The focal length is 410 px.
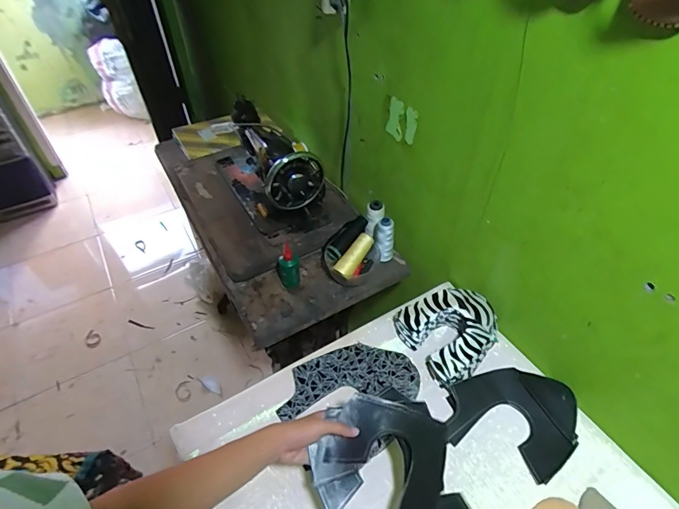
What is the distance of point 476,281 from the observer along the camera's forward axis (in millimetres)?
838

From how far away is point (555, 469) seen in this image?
63.4 centimetres

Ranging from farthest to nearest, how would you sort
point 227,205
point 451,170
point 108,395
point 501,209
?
point 108,395 > point 227,205 > point 451,170 > point 501,209

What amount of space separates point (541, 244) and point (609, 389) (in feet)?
0.804

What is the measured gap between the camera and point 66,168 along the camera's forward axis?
7.668 ft

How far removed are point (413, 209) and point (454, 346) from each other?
35.0 centimetres

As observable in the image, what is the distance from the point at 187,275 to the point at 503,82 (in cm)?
150.1

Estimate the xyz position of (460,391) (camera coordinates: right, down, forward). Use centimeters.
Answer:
(21.2, 24.1, 71.3)

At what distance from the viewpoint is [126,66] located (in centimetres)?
238.5

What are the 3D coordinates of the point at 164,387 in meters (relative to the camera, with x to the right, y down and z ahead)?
(-0.648, 0.492, 1.498)

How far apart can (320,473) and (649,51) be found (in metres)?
0.623

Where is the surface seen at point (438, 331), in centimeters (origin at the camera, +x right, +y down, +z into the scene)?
(19.1, 14.9, 78.4)

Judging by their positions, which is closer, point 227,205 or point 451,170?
point 451,170

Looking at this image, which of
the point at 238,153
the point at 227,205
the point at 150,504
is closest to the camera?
the point at 150,504

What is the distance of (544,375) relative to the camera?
73.6 centimetres

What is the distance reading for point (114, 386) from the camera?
1.480 metres

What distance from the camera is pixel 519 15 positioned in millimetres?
517

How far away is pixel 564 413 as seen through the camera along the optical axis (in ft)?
2.253

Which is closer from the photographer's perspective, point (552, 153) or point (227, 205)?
point (552, 153)

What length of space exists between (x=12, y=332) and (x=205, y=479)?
5.250ft

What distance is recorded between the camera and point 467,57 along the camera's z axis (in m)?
0.630

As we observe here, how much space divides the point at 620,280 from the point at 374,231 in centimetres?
50.3
